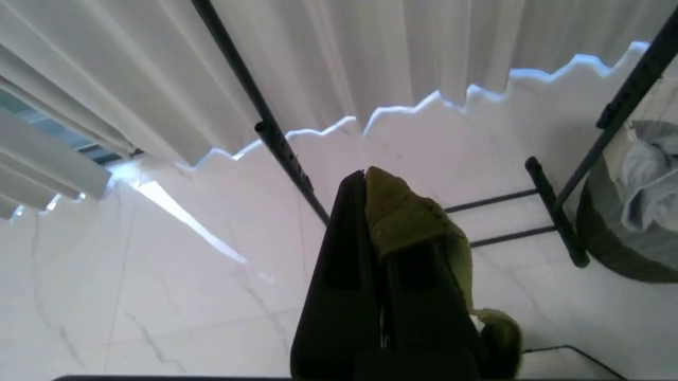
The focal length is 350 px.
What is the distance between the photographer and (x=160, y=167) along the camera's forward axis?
5.360 ft

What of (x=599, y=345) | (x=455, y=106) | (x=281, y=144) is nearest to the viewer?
(x=281, y=144)

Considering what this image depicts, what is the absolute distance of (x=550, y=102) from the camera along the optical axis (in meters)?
1.357

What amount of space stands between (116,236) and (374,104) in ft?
4.204

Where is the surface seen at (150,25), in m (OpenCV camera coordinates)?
(-0.577, -0.511, 1.045)

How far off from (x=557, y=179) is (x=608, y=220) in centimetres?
32.6

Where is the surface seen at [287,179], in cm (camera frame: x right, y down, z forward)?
(-21.4, -5.3, 145.5)

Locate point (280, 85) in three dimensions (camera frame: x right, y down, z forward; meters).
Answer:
(-0.225, -0.413, 1.327)

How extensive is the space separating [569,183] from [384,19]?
772mm

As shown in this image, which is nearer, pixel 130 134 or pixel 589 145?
pixel 589 145

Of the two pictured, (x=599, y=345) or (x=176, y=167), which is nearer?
(x=599, y=345)

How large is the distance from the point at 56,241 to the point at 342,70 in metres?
1.526

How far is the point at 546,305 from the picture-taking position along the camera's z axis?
1038 millimetres

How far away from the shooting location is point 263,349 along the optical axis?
45.46 inches

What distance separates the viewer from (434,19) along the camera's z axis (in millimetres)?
1162

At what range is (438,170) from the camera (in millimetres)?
1331

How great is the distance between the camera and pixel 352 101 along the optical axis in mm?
1361

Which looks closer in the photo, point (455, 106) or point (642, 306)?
point (642, 306)

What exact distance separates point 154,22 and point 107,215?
3.198 ft

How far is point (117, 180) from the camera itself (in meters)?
1.661

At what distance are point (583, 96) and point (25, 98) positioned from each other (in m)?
2.122

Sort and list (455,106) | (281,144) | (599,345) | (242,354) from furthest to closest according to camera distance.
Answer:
(455,106)
(242,354)
(599,345)
(281,144)

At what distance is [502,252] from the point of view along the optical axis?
113.6cm
